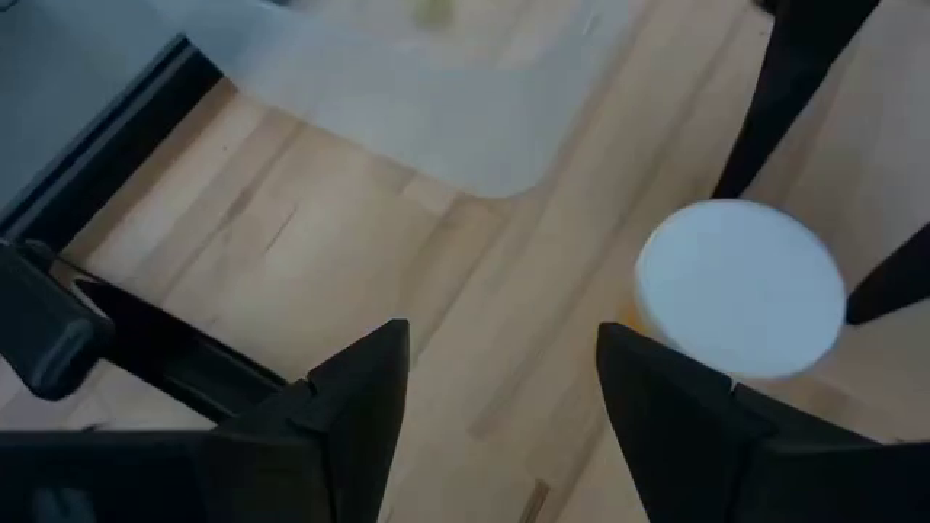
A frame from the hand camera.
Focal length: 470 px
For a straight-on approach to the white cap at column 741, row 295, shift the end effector 0.055 meters to the right and 0.011 meters up.
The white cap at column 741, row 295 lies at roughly 0.111 meters from the camera.
